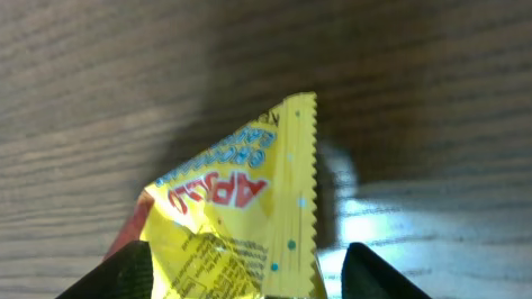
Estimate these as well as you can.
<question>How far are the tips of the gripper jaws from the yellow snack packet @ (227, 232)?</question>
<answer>approx. 0.5 in</answer>
